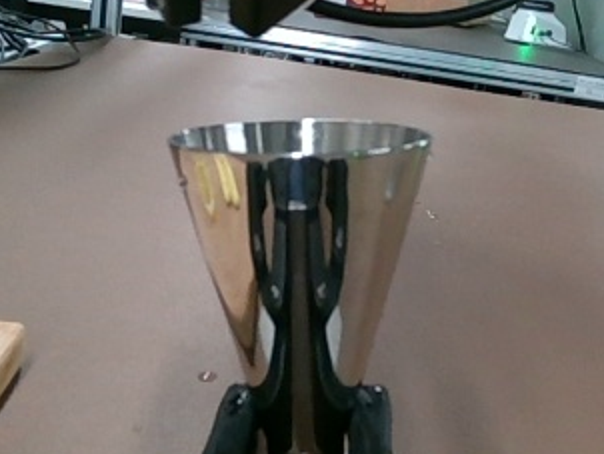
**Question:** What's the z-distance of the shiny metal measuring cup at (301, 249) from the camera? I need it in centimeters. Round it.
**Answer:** 12 cm

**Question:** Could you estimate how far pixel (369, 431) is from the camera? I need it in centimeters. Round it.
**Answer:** 14 cm

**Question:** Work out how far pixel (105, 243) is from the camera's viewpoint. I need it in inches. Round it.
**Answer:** 19 in

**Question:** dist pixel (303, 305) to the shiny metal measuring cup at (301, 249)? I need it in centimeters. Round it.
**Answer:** 1 cm

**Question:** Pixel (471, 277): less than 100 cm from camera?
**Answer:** yes

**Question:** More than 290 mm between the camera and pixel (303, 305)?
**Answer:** no

